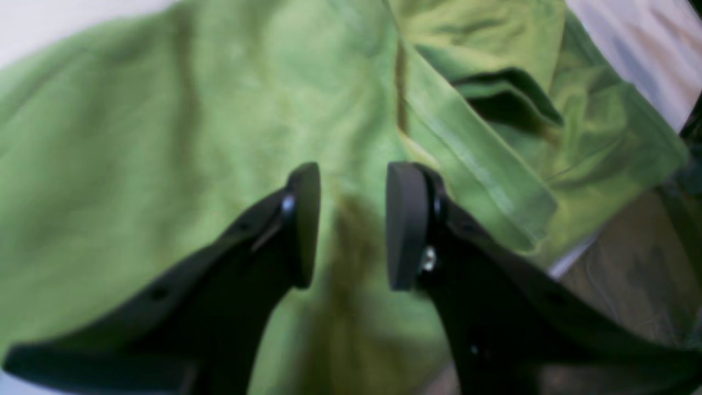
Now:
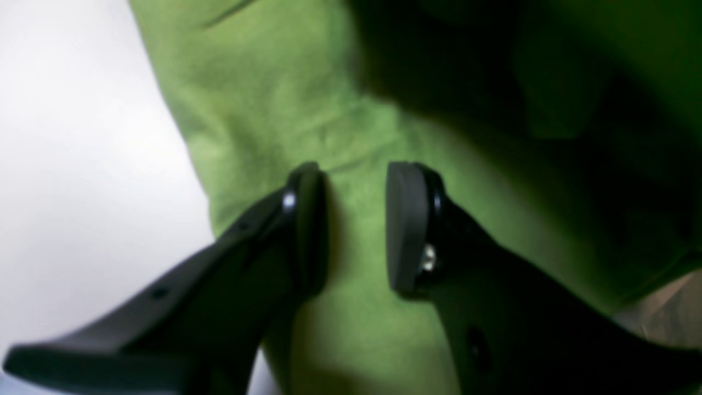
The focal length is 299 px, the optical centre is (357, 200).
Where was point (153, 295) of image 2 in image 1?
on the gripper
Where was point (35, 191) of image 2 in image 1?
out of view
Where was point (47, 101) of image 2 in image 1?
out of view
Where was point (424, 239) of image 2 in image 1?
on the gripper
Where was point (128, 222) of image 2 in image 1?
out of view
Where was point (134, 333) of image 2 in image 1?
on the gripper
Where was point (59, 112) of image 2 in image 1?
out of view
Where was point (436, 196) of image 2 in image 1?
on the gripper
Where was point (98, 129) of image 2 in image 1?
out of view
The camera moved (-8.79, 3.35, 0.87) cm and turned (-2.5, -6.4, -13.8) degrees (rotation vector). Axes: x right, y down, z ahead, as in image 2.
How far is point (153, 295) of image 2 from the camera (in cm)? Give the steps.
In image 1: it moves with the camera, so can't triangulate
Depth ≈ 5.8 cm
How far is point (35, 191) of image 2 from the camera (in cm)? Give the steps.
In image 1: out of view, so can't triangulate
Depth ≈ 9.9 cm
